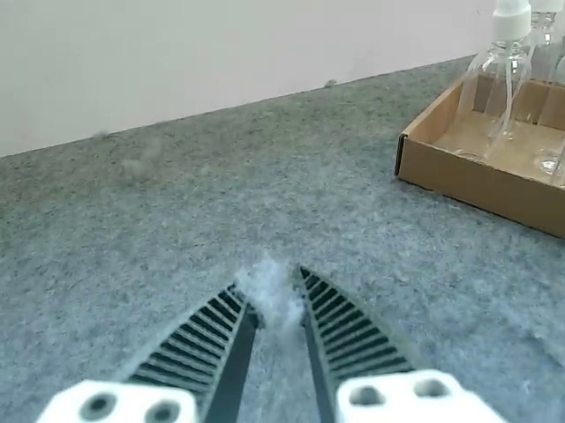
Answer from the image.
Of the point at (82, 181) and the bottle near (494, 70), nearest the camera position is the bottle near (494, 70).
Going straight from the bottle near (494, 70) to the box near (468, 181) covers 0.08 m.
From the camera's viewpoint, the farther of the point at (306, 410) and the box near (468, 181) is the box near (468, 181).
